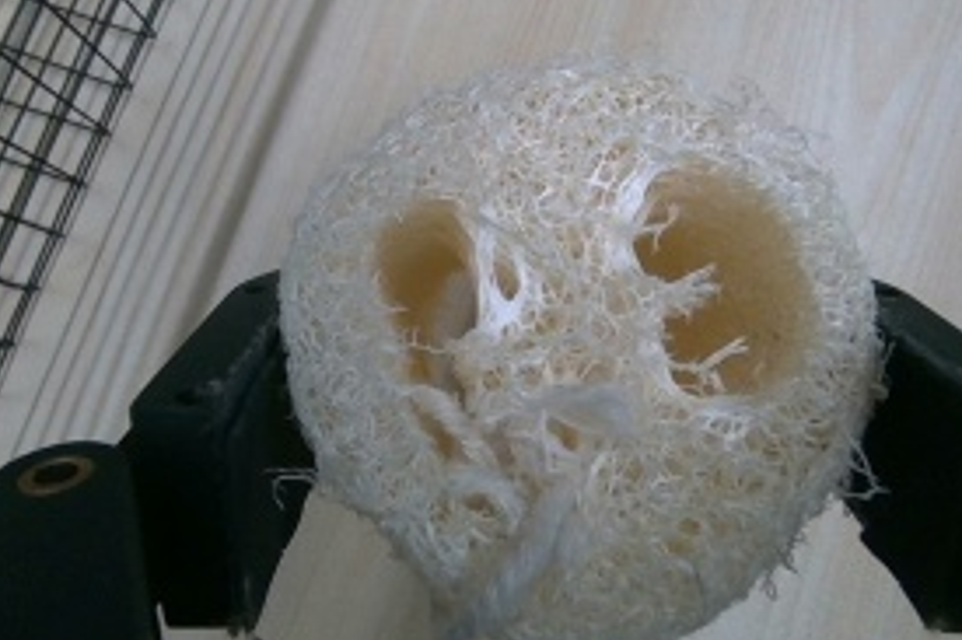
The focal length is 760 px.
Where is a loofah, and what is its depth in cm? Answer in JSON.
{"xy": [575, 358], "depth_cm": 6.2}
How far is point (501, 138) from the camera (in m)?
0.068
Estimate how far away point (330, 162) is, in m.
0.186
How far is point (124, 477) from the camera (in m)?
0.063
